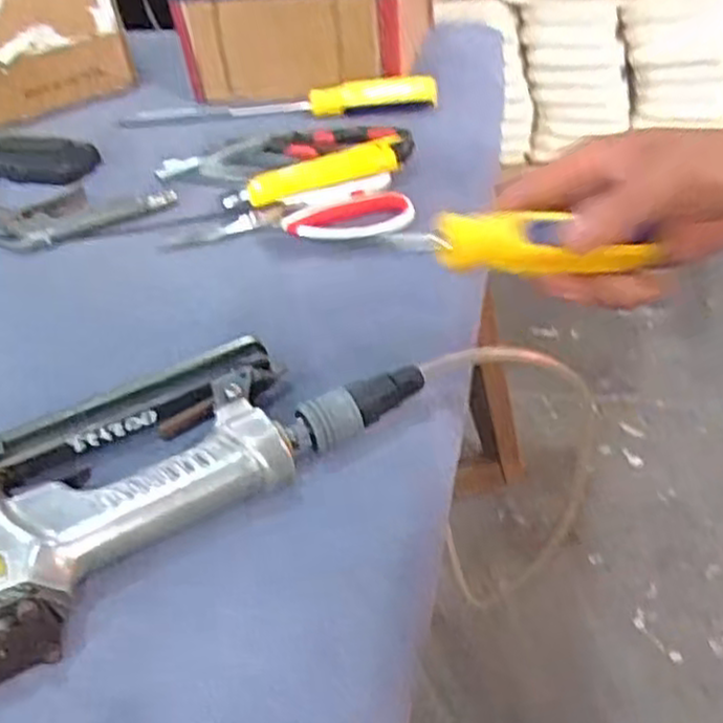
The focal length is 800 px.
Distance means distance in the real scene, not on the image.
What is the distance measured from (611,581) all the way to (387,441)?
89.3 centimetres

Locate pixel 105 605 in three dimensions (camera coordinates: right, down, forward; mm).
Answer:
(-115, 110, 359)

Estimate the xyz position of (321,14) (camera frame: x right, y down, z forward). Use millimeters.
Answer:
(-36, -309, 710)

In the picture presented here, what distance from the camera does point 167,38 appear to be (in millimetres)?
1019

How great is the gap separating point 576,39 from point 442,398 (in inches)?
57.07

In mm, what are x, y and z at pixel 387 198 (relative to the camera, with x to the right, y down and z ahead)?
(20, -124, 606)

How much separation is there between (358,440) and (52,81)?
0.59 metres

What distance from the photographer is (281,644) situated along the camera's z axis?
0.34 metres

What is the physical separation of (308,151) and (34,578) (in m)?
0.44

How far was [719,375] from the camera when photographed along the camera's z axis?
1488mm

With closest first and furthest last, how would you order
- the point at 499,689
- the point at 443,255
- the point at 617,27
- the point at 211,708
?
the point at 211,708 < the point at 443,255 < the point at 499,689 < the point at 617,27

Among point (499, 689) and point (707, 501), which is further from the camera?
point (707, 501)

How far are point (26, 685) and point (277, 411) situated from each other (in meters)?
0.19

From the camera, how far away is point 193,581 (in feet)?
1.20

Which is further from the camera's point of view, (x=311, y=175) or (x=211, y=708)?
(x=311, y=175)

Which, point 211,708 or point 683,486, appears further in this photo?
point 683,486

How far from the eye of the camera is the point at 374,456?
1.388ft

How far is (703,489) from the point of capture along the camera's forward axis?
128.2 centimetres

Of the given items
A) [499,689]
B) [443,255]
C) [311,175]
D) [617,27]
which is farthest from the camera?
[617,27]

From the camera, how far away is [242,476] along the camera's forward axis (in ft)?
1.26

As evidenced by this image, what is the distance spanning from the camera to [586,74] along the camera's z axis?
1.71 meters

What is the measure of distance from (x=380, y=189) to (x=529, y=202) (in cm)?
25.6

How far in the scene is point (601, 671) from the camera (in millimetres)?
1077
